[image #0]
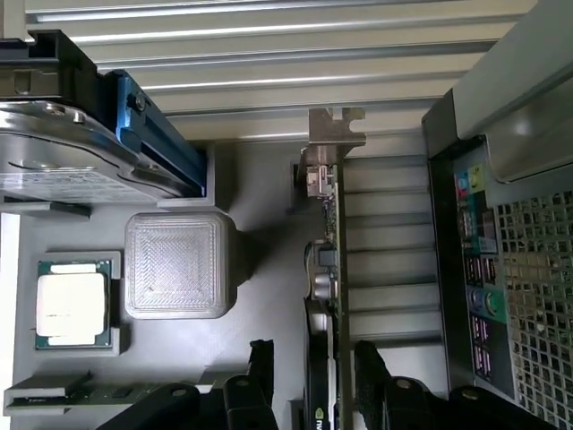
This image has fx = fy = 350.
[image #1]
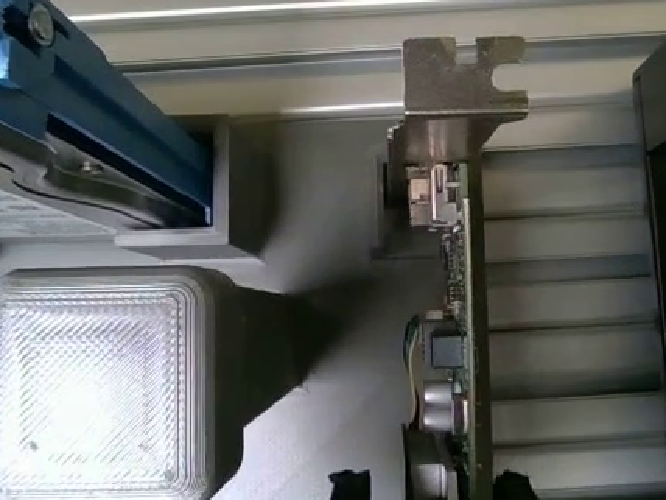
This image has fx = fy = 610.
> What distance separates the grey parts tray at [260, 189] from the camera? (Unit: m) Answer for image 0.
about 0.238 meters
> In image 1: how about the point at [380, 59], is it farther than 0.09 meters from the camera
yes
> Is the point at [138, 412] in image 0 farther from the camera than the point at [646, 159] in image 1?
no
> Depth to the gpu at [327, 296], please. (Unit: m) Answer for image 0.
about 0.160 meters
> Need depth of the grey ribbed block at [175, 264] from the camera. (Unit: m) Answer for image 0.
about 0.092 meters
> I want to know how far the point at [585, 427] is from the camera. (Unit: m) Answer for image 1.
about 0.203 meters
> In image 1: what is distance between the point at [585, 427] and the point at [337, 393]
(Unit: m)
about 0.087 meters
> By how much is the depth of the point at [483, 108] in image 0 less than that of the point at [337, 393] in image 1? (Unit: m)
0.045 meters
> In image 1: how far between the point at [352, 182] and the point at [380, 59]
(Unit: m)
about 0.048 meters
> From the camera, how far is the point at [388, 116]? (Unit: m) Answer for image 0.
about 0.244 meters
